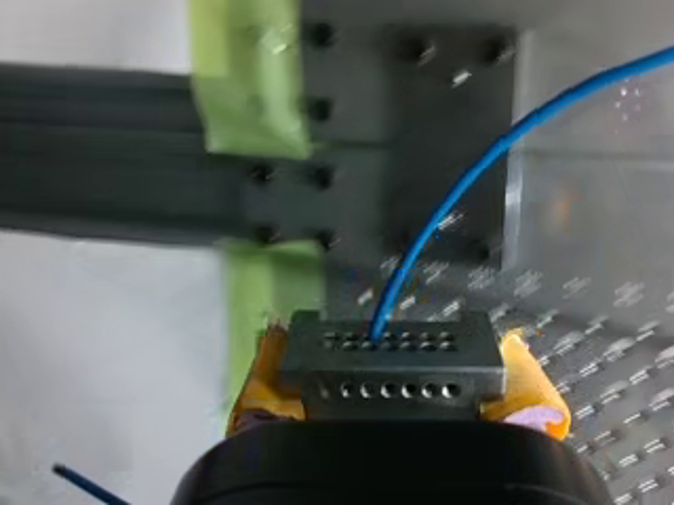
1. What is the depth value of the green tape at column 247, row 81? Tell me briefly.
Roughly 28.1 centimetres.
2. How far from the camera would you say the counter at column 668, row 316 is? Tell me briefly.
Roughly 24.9 centimetres from the viewpoint.
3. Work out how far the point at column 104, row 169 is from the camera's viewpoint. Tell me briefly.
32.9 centimetres, roughly.
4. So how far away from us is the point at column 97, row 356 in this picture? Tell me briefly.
Somewhere near 35.3 centimetres.
